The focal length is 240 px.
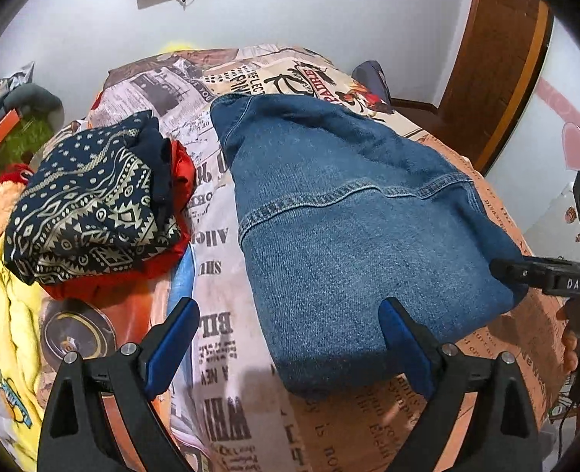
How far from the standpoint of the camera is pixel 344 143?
20.8cm

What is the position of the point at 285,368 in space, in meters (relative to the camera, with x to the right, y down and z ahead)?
(-0.002, 0.066, 0.103)

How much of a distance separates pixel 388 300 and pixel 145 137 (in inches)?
12.17

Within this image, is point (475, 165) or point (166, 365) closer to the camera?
point (166, 365)

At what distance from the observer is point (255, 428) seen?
0.106 metres

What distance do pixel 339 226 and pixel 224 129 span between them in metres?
0.178

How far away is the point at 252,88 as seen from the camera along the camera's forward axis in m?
0.443

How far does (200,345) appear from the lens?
0.146 metres

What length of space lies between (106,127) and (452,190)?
1.427ft

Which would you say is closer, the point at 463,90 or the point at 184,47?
the point at 184,47

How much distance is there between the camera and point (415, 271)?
12.4 cm

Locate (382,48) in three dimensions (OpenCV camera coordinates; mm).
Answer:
(658, -1323, 1166)

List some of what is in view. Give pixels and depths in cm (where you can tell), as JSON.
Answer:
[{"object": "yellow garment", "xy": [13, 333]}, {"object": "newspaper-print bedspread", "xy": [220, 265], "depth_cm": 20.3}]

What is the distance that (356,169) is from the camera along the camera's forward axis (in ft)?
0.597

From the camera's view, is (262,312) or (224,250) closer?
(262,312)

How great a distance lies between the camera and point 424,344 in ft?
0.227

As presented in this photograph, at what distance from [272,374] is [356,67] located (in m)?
1.690

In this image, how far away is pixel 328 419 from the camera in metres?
0.107
